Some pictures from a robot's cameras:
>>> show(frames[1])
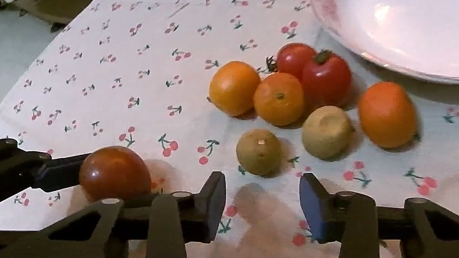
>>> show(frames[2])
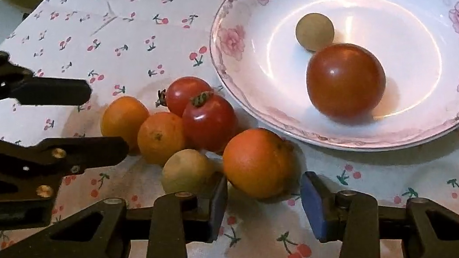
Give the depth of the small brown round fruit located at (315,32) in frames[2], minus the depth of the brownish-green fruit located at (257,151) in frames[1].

1.3 inches

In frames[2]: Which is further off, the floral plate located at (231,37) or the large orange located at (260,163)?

the floral plate

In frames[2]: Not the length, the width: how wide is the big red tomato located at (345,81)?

1.7 inches

